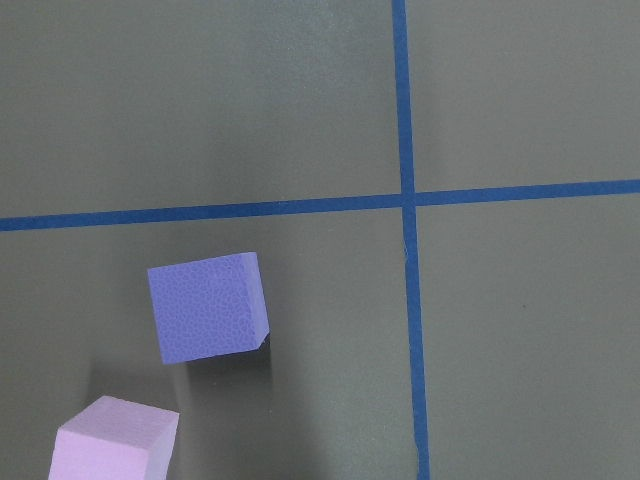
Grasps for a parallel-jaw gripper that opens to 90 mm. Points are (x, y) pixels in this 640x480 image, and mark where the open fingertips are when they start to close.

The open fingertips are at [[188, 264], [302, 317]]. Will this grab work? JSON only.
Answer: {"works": false, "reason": "finger_hits_object"}

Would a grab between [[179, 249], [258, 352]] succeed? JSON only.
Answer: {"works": true}

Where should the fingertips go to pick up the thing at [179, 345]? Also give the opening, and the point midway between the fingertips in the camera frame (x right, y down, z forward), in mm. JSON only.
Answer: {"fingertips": [[200, 240], [228, 363]], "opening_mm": 86, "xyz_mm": [-72, 43, 315]}

